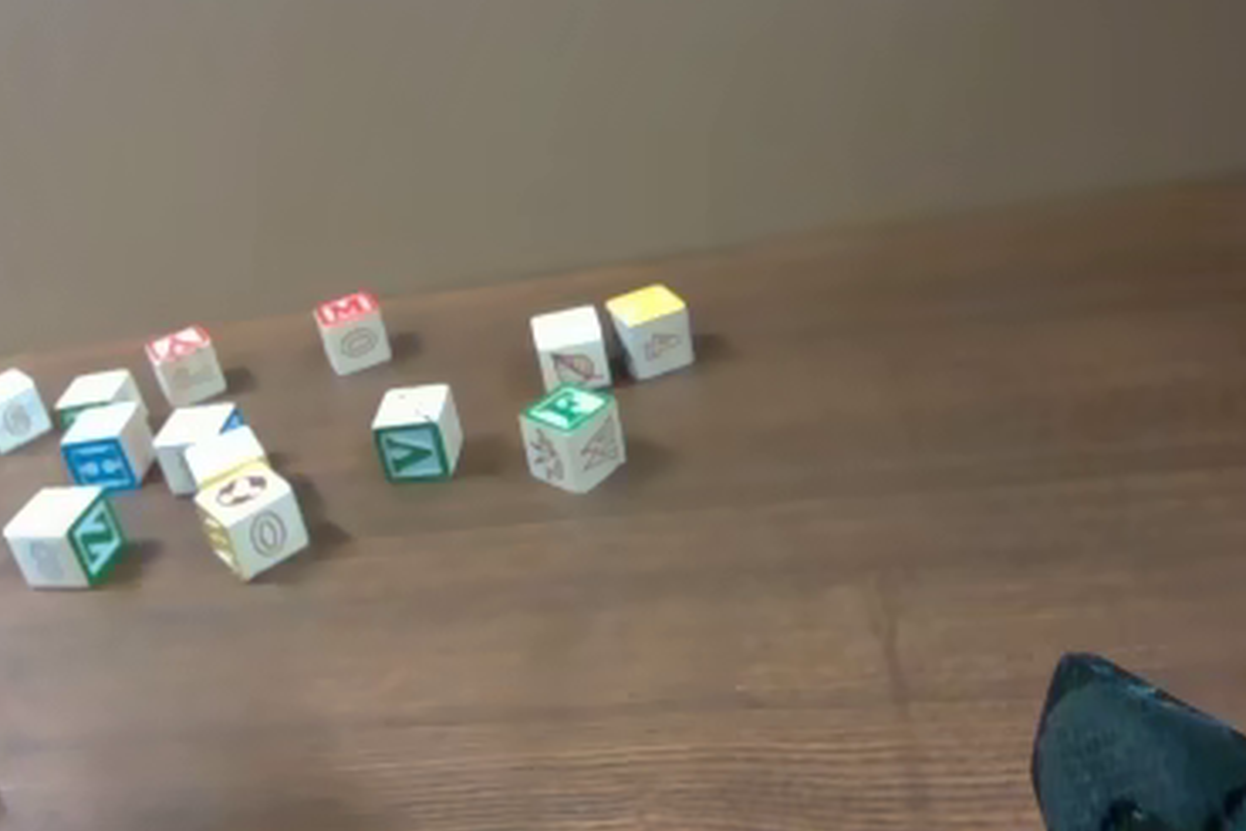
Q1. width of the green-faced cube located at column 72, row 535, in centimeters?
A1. 4.2

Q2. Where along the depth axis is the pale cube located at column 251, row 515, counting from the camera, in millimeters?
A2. 419

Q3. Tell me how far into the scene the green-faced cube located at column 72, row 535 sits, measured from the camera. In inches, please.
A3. 17.2

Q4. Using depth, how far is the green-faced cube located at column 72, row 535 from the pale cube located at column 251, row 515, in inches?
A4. 3.1

